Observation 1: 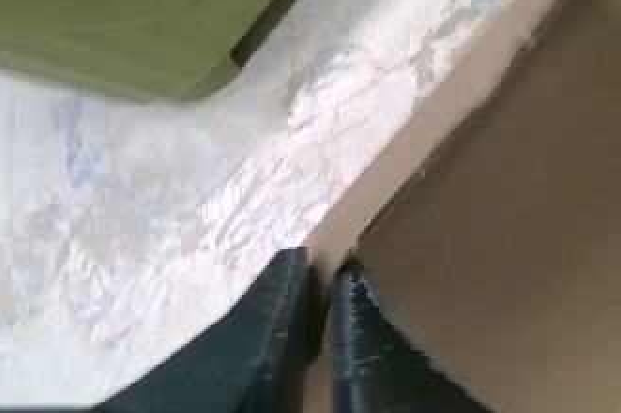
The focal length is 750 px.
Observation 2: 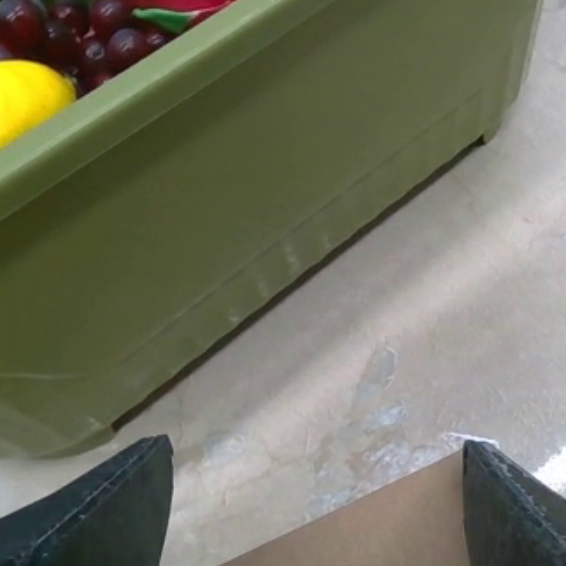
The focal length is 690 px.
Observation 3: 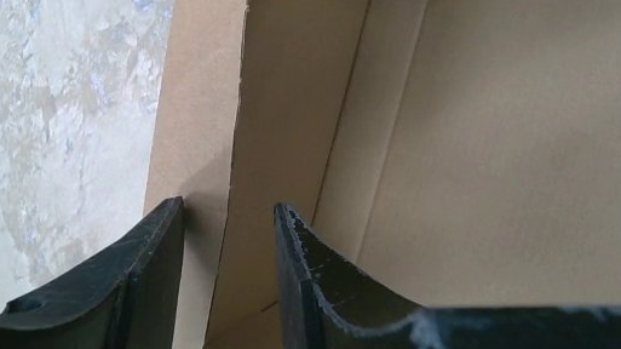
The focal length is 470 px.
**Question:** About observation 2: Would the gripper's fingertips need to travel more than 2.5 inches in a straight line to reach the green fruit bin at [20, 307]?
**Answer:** Yes

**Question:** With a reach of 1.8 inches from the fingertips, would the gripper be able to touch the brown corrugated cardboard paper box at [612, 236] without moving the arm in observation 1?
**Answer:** No

